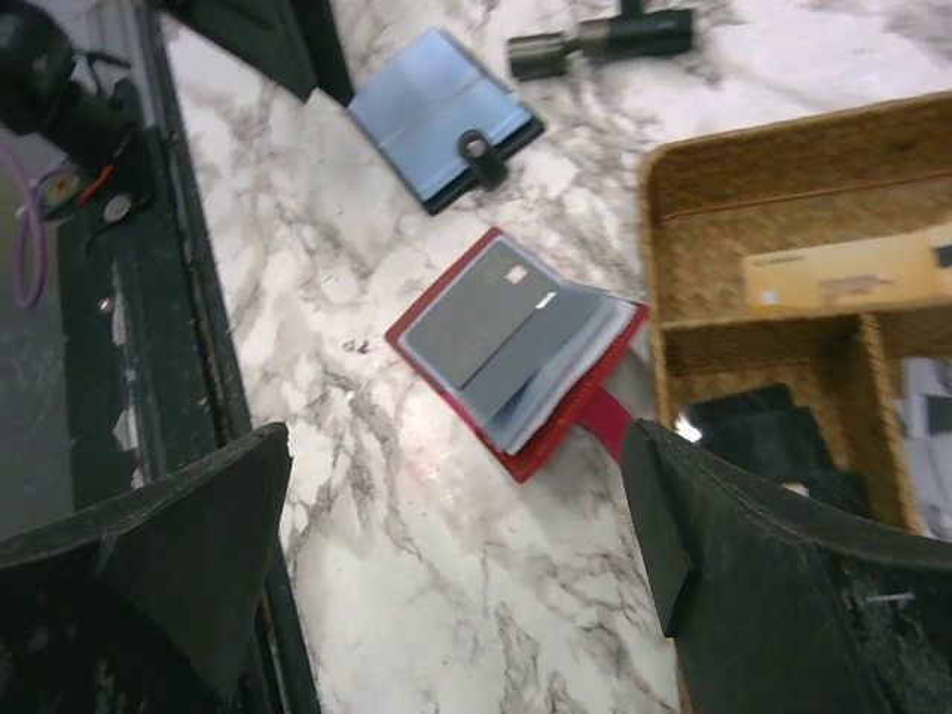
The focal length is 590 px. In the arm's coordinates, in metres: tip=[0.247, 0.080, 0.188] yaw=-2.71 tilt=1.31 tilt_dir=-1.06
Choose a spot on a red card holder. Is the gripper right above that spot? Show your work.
Red card holder: pixel (533, 454)
Spot straight below the gripper: (575, 533)
Error right in the image: about -0.011 m
Error up in the image: about 0.031 m
Image right, in the arm's axes = (cos(yaw), sin(yaw)) = (cos(-2.71), sin(-2.71)) = (-0.908, -0.418)
Image up, in the arm's axes = (-sin(yaw), cos(yaw)) = (0.418, -0.908)
Move = error right * image right + error up * image up = -0.011 * (-0.908, -0.418) + 0.031 * (0.418, -0.908) = (0.023, -0.024) m
New position = tip + move = (0.247, 0.080) + (0.023, -0.024) = (0.270, 0.056) m
Distance to move = sqrt(0.023^2 + (-0.024)^2) = 0.033 m
Lined up (within 0.02 m)? 0.033 >= 0.02, so no
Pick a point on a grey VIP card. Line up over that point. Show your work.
Grey VIP card: pixel (467, 323)
Spot straight below the gripper: (575, 533)
Error right in the image: about -0.053 m
Error up in the image: about 0.124 m
Image right, in the arm's axes = (cos(yaw), sin(yaw)) = (cos(-2.71), sin(-2.71)) = (-0.908, -0.418)
Image up, in the arm's axes = (-sin(yaw), cos(yaw)) = (0.418, -0.908)
Move = error right * image right + error up * image up = -0.053 * (-0.908, -0.418) + 0.124 * (0.418, -0.908) = (0.100, -0.090) m
New position = tip + move = (0.247, 0.080) + (0.100, -0.090) = (0.347, -0.010) m
Distance to move = sqrt(0.100^2 + (-0.090)^2) = 0.135 m
Lined up before moving (within 0.02 m)? 0.135 >= 0.02, so no
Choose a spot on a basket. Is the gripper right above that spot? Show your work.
Basket: pixel (857, 174)
Spot straight below the gripper: (575, 533)
Error right in the image: about 0.169 m
Error up in the image: about 0.171 m
Image right, in the arm's axes = (cos(yaw), sin(yaw)) = (cos(-2.71), sin(-2.71)) = (-0.908, -0.418)
Image up, in the arm's axes = (-sin(yaw), cos(yaw)) = (0.418, -0.908)
Move = error right * image right + error up * image up = 0.169 * (-0.908, -0.418) + 0.171 * (0.418, -0.908) = (-0.082, -0.226) m
New position = tip + move = (0.247, 0.080) + (-0.082, -0.226) = (0.165, -0.146) m
Distance to move = sqrt((-0.082)^2 + (-0.226)^2) = 0.240 m
Lined up (within 0.02 m)? 0.240 >= 0.02, so no
